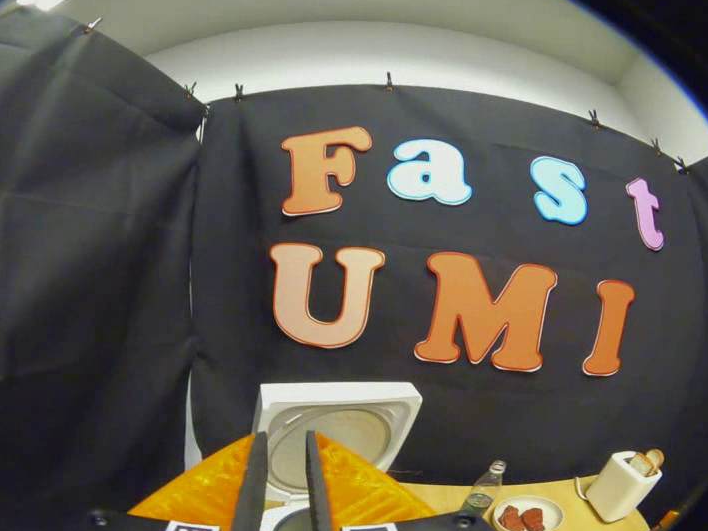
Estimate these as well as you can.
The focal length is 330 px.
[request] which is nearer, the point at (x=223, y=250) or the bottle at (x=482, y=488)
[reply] bottle at (x=482, y=488)
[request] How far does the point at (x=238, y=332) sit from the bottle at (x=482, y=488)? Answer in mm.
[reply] 888
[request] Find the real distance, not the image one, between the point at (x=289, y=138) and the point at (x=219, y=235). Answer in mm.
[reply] 453
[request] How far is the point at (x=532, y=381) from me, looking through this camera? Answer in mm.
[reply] 744
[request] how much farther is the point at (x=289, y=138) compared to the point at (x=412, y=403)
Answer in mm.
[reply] 570
